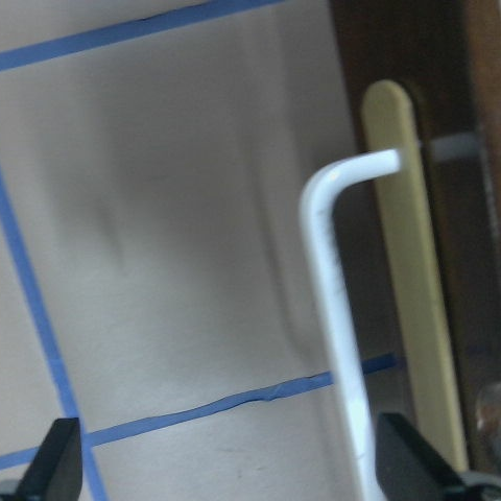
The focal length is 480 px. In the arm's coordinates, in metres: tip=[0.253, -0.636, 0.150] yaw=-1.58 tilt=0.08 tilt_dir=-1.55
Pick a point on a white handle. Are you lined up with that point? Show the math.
White handle: at (346, 172)
Where the gripper would land: (190, 315)
Error right in the picture ≈ 0.040 m
Error up in the picture ≈ 0.081 m
Picture right, in the arm's axes = (cos(yaw), sin(yaw)) = (cos(-1.58), sin(-1.58)) = (-0.009, -1.000)
Picture up, in the arm's axes = (-sin(yaw), cos(yaw)) = (1.000, -0.009)
Move = error right × picture right + error up × picture up = 0.040 × (-0.009, -1.000) + 0.081 × (1.000, -0.009) = (0.081, -0.041) m
Goal = tip + move = (0.253, -0.636) + (0.081, -0.041) = (0.334, -0.677) m
Distance to move = √(0.081² + (-0.041)²) = 0.091 m
Lined up (within 0.02 m)? 0.091 ≥ 0.02, so no
